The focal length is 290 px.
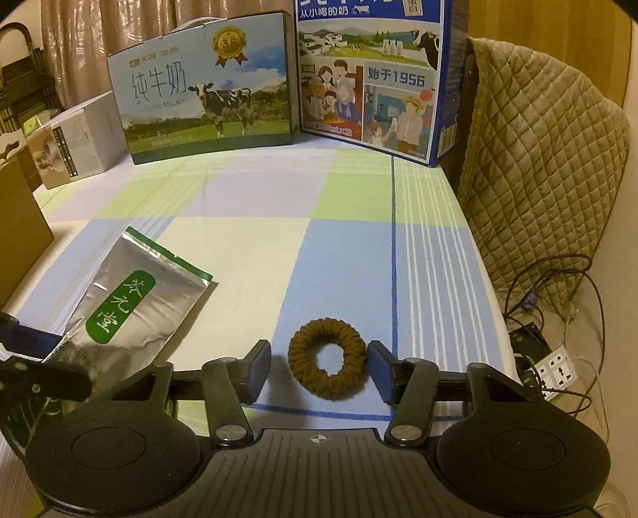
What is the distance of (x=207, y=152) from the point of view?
0.402m

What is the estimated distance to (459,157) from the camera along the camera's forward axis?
1.346 ft

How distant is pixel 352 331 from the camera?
0.556 ft

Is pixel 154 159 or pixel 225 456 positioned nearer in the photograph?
pixel 225 456

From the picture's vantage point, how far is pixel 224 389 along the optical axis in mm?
78

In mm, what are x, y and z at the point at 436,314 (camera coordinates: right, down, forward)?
(81, 26, 191)

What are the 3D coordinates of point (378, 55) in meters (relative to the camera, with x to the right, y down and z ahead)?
(0.072, -0.268, 0.283)

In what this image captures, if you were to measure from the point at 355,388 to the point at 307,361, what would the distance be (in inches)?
1.23

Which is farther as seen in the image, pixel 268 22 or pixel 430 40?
pixel 268 22

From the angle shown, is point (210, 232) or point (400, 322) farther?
point (210, 232)

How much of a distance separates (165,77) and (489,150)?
0.500m

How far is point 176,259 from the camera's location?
196mm

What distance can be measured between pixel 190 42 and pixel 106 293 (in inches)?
13.55

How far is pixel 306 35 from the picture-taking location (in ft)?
1.033

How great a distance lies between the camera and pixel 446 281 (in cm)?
21.1

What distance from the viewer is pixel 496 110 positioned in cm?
34.5

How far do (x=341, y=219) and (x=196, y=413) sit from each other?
0.200m
